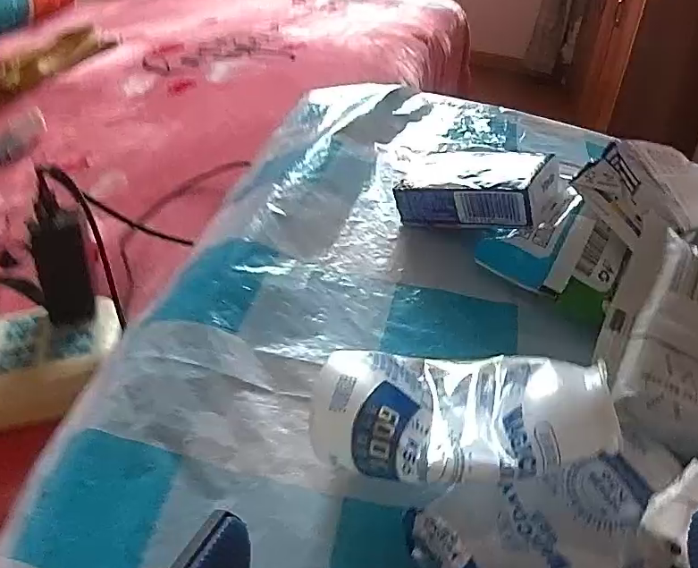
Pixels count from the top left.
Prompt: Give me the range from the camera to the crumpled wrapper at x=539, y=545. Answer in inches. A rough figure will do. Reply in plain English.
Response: The crumpled wrapper at x=539, y=545 is at a depth of 5 inches.

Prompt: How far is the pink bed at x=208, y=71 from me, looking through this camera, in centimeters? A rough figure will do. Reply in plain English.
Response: Relative to the camera, the pink bed at x=208, y=71 sits at a depth of 80 centimeters.

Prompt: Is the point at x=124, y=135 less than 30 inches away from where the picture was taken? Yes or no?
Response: Yes

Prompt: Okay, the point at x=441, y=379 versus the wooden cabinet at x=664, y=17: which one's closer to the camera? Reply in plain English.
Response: Checking the point at x=441, y=379 against the wooden cabinet at x=664, y=17, the one with less depth is the point at x=441, y=379.

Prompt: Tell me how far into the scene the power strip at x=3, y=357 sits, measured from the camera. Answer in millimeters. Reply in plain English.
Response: The power strip at x=3, y=357 lies at roughly 304 millimeters from the camera.

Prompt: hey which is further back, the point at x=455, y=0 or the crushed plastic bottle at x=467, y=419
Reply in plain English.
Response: Between the point at x=455, y=0 and the crushed plastic bottle at x=467, y=419, the more distant from the lens is the point at x=455, y=0.

